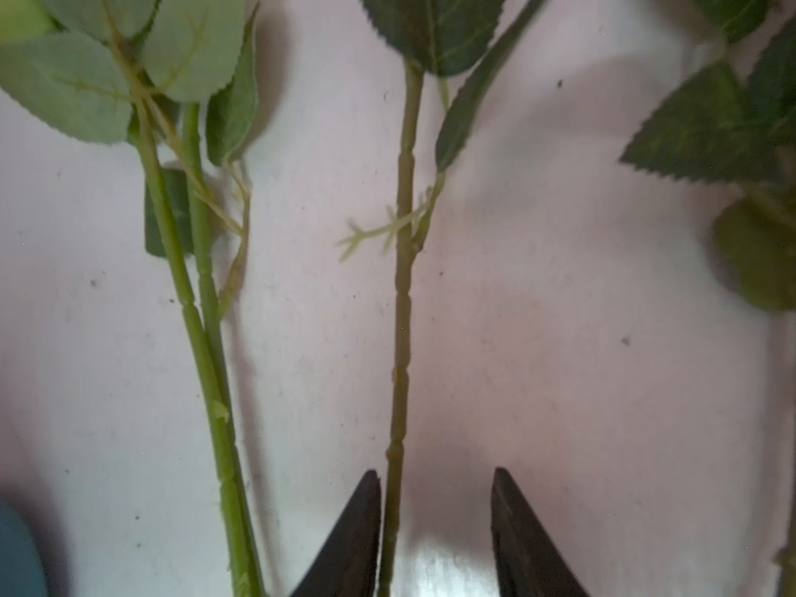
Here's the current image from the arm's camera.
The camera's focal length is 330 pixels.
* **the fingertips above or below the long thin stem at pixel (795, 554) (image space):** Above
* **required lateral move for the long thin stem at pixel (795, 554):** Right
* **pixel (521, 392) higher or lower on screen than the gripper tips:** Higher
